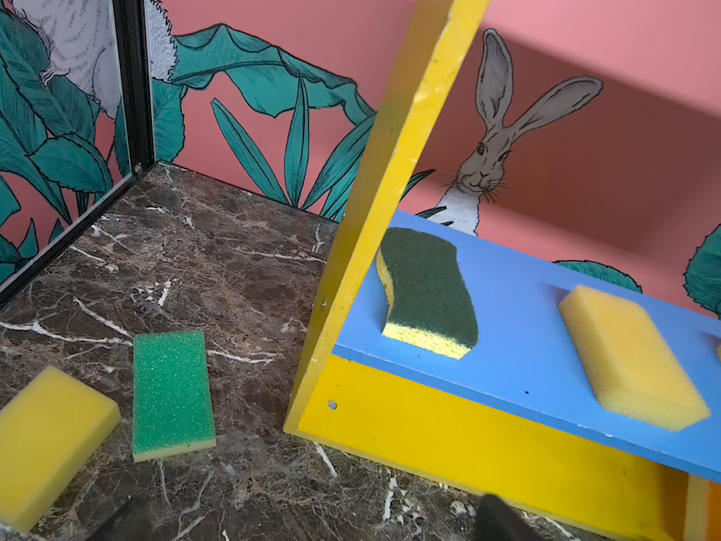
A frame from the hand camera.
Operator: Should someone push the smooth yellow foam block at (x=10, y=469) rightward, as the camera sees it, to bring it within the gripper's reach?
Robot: yes
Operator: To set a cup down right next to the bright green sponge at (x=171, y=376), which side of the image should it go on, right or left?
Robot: left
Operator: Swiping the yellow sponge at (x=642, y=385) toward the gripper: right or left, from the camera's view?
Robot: left
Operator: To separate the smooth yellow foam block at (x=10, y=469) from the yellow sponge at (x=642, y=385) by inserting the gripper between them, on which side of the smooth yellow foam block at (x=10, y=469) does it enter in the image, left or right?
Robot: right
